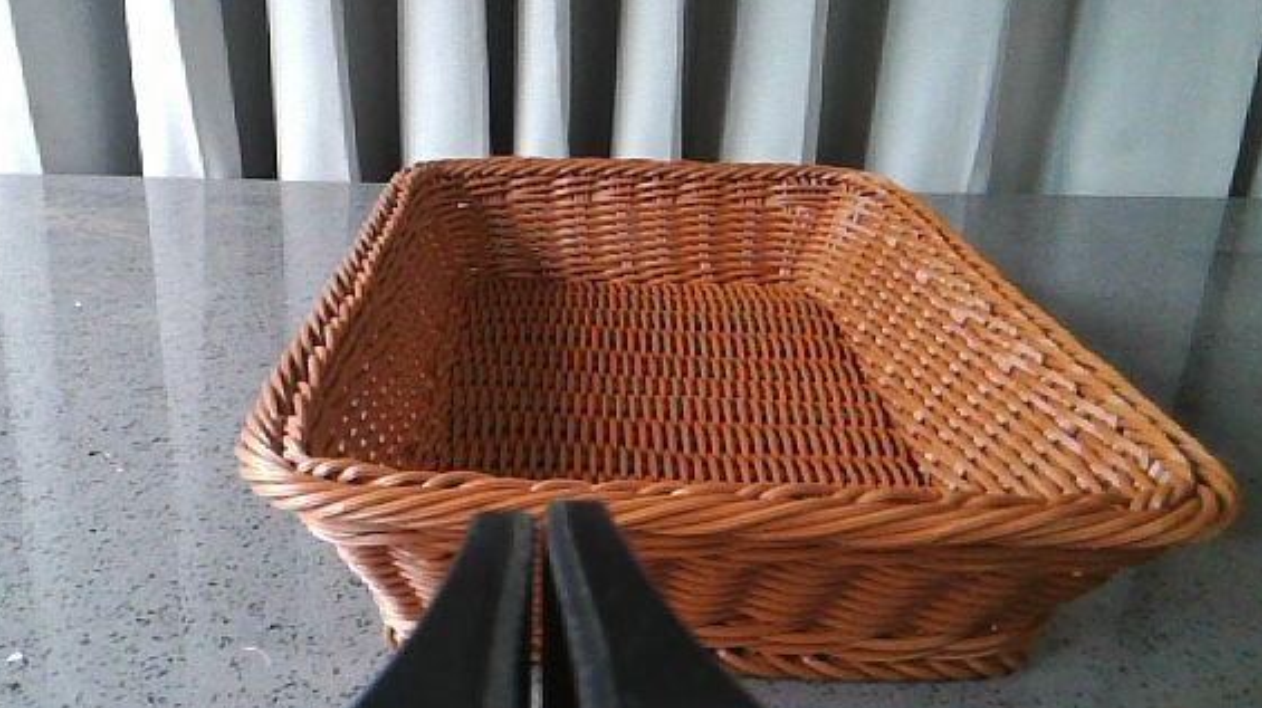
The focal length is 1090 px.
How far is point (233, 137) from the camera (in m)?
0.790
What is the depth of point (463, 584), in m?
0.093
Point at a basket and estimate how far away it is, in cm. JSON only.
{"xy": [861, 461], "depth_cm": 38.3}
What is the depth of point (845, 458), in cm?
38.5
